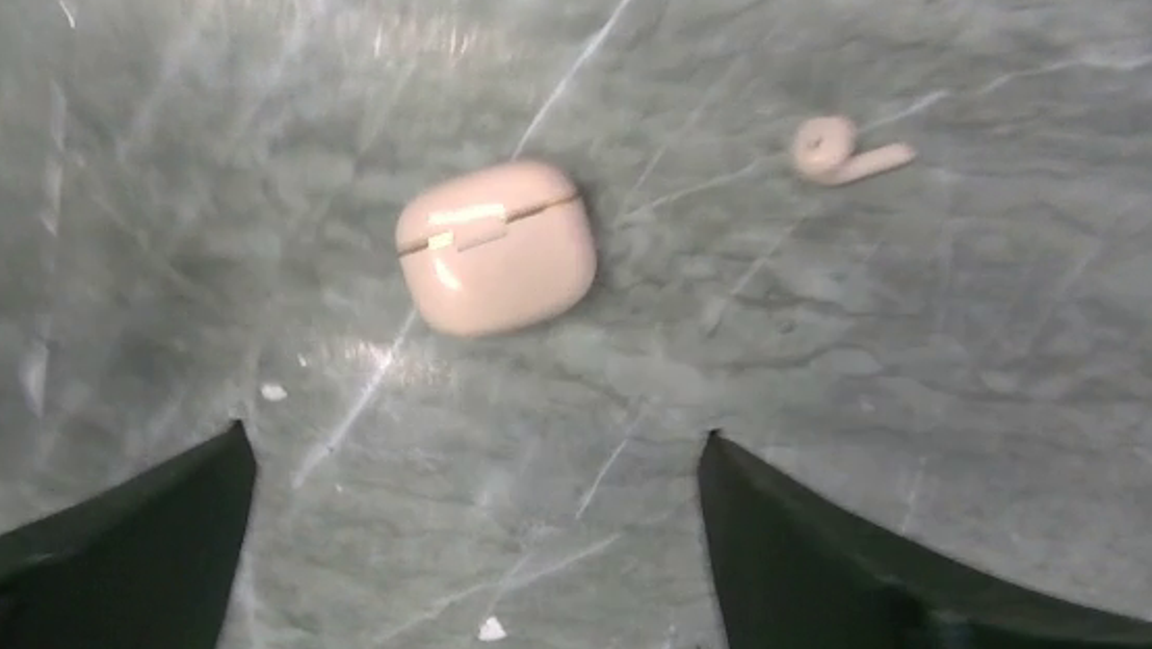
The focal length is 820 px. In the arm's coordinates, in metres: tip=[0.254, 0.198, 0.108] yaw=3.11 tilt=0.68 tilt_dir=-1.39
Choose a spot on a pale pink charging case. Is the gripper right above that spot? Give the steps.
Pale pink charging case: pixel (498, 254)
Spot straight below the gripper: (545, 344)
Offset right in the image ~ -0.010 m
Offset up in the image ~ 0.030 m
Image right, in the arm's axes = (cos(yaw), sin(yaw)) = (cos(3.11), sin(3.11)) = (-1.000, 0.032)
Image up, in the arm's axes = (-sin(yaw), cos(yaw)) = (-0.032, -1.000)
Move = offset right * image right + offset up * image up = -0.010 * (-1.000, 0.032) + 0.030 * (-0.032, -1.000) = (0.009, -0.030) m
Target = tip + move = (0.254, 0.198) + (0.009, -0.030) = (0.263, 0.168) m
Distance to move = sqrt(0.009**2 + (-0.030)**2) = 0.031 m
Lined up (within 0.02 m)? 0.031 >= 0.02, so no
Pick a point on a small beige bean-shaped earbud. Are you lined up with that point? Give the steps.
Small beige bean-shaped earbud: pixel (826, 159)
Spot straight below the gripper: (545, 344)
Offset right in the image ~ 0.074 m
Offset up in the image ~ 0.054 m
Image right, in the arm's axes = (cos(yaw), sin(yaw)) = (cos(3.11), sin(3.11)) = (-1.000, 0.032)
Image up, in the arm's axes = (-sin(yaw), cos(yaw)) = (-0.032, -1.000)
Move = offset right * image right + offset up * image up = 0.074 * (-1.000, 0.032) + 0.054 * (-0.032, -1.000) = (-0.076, -0.052) m
Target = tip + move = (0.254, 0.198) + (-0.076, -0.052) = (0.178, 0.146) m
Distance to move = sqrt((-0.076)**2 + (-0.052)**2) = 0.092 m
Lined up (within 0.02 m)? 0.092 >= 0.02, so no
